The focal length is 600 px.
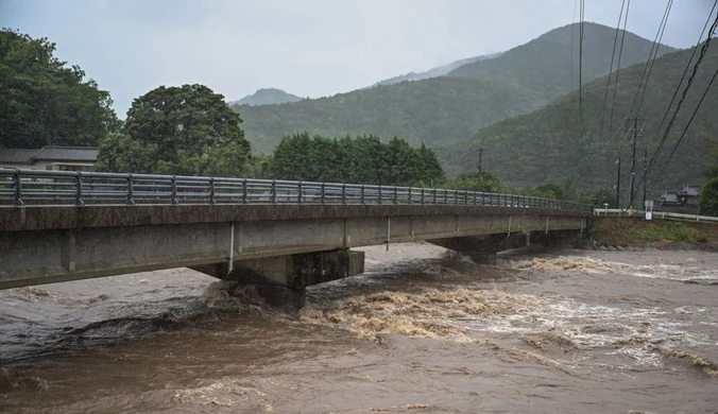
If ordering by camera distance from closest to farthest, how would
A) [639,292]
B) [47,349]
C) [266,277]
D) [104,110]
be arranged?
[47,349] < [266,277] < [639,292] < [104,110]

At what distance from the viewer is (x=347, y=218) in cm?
2330

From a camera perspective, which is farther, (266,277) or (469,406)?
(266,277)

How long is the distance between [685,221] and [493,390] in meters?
59.9

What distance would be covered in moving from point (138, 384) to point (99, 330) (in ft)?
16.7

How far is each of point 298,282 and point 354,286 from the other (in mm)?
6006

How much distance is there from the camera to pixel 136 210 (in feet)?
45.4

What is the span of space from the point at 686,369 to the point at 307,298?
1254 cm

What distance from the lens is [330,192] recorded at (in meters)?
23.9

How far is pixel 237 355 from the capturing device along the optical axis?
14.4 meters

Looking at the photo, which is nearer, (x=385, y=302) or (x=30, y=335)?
(x=30, y=335)

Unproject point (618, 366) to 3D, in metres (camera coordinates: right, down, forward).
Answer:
(6.32, 3.89, 14.59)

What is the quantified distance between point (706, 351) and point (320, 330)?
10643 millimetres

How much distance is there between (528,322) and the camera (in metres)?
19.8

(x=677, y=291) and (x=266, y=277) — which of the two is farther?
(x=677, y=291)

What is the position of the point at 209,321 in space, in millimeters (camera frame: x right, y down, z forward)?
(-4463, 3415, 17922)

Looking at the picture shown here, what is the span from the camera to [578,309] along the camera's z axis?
901 inches

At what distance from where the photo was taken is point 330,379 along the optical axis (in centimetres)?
1279

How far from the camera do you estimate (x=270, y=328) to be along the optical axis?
57.3 ft

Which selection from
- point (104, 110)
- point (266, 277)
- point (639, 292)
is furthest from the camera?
point (104, 110)

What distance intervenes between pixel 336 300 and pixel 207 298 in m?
4.68

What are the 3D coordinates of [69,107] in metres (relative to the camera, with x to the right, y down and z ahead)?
(-32.09, -11.01, 66.44)

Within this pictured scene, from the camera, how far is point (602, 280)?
3294 cm
